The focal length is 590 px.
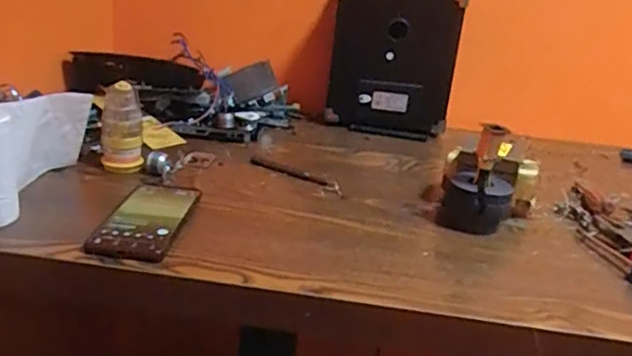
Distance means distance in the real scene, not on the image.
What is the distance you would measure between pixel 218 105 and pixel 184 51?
159mm

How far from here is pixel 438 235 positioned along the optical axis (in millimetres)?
637

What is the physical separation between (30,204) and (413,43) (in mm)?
596

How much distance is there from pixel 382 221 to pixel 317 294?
17.5 centimetres

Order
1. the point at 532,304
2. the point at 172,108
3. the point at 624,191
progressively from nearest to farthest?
the point at 532,304 < the point at 624,191 < the point at 172,108

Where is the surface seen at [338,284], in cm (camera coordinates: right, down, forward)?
(1.9, 9.2, 51.6)

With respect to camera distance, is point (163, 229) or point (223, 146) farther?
point (223, 146)

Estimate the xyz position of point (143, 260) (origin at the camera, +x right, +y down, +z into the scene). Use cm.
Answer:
(-15.6, 7.4, 51.7)

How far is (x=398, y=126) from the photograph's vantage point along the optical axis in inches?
38.05

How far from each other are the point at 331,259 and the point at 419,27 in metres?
0.486

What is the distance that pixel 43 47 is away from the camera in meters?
0.862

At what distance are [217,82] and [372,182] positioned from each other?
355mm

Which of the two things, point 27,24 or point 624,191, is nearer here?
point 27,24

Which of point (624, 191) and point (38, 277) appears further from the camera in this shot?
point (624, 191)

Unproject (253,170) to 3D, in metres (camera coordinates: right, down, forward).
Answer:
(-0.082, -0.010, 0.757)

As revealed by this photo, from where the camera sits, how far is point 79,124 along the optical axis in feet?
2.223

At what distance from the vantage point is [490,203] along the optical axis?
62.6 centimetres

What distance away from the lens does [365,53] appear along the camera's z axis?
91.2 centimetres

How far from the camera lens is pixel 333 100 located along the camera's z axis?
943 mm

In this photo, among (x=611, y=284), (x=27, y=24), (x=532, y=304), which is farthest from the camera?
(x=27, y=24)

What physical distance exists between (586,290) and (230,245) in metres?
0.329

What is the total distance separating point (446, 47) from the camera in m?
0.923

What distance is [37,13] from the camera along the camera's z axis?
74.4 centimetres
